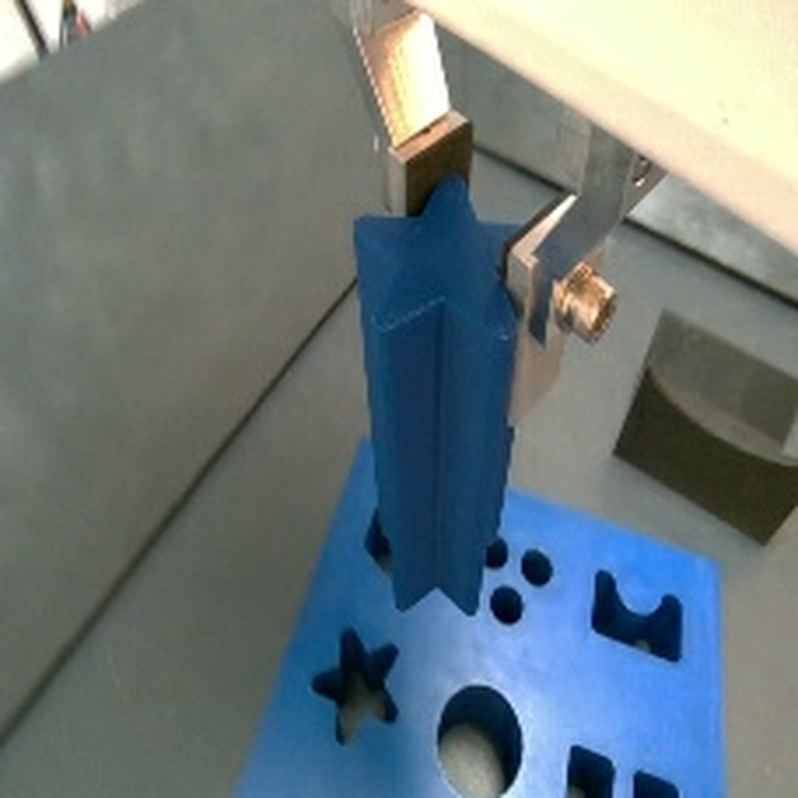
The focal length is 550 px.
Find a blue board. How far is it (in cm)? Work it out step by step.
Position in the image: (589, 659)
Edges: (281, 670), (719, 670)
Apparent size = 719 - 281 = 438 px
True size ≈ 23.6 cm
Depth = focal length × true size / apparent size = 550 × 23.6 / 438 = 29.6 cm
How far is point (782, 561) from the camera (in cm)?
39.2
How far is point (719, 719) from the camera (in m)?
0.287
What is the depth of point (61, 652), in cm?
32.2
